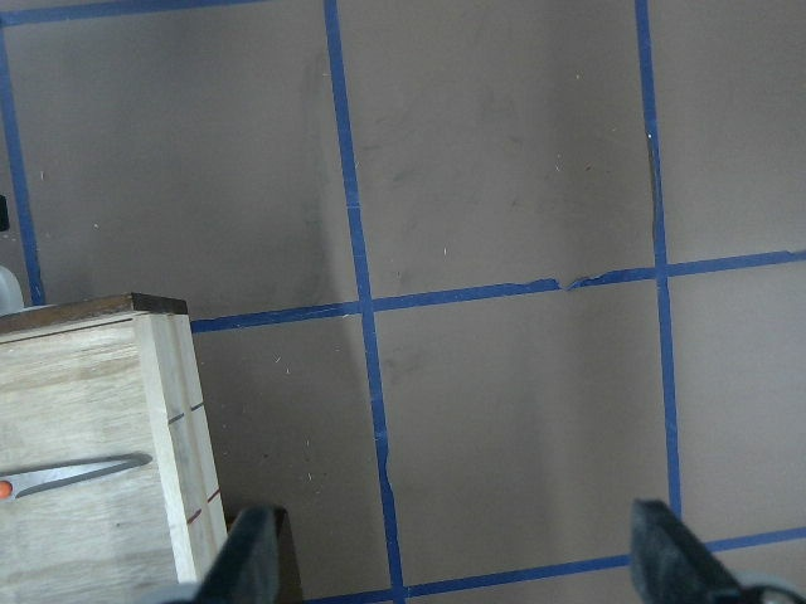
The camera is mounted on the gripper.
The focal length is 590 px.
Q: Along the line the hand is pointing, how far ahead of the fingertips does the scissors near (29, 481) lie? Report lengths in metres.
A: Around 0.166 m
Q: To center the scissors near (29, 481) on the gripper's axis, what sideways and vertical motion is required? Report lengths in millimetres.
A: 229 mm left, 62 mm down
